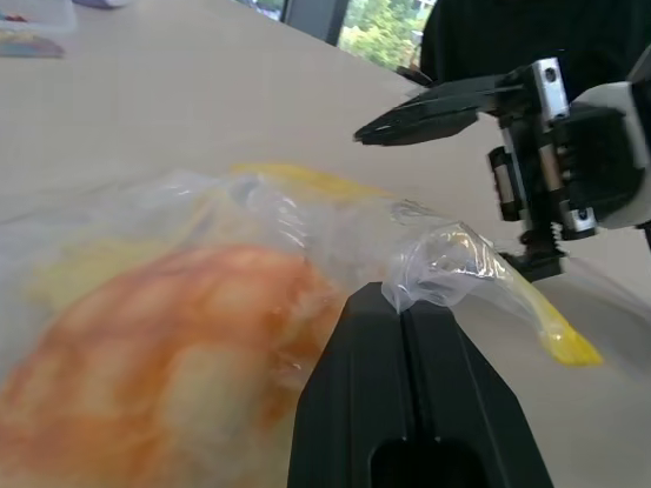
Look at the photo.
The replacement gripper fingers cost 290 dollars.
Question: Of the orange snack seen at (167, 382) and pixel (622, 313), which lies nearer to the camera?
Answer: orange snack seen at (167, 382)

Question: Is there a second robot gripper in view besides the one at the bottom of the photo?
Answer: Yes, another black gripper is visible at the upper right.

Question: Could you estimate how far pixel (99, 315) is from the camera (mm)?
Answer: 111

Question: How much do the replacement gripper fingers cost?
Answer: The replacement gripper fingers cost 290 dollars.

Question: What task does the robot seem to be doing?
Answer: The robot seems to be handling a clear plastic bag with food inside.

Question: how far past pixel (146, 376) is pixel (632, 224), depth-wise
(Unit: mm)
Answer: 87

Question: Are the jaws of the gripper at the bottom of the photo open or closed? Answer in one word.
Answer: Closed

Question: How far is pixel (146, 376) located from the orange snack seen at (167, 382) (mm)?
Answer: 6

